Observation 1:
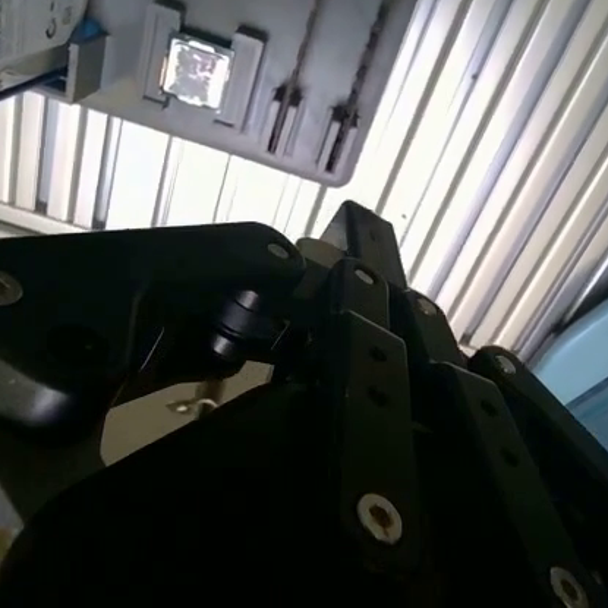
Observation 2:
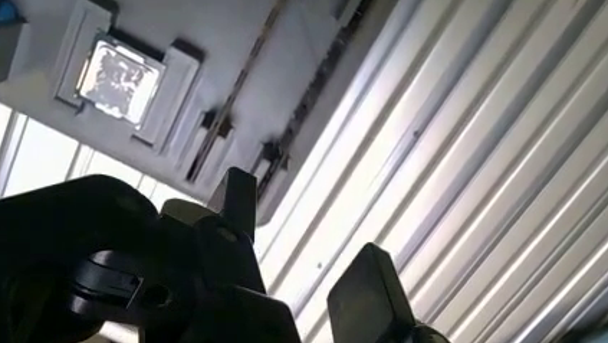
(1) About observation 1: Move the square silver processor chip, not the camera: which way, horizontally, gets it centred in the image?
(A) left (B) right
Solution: B
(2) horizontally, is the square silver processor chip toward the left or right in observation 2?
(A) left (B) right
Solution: A
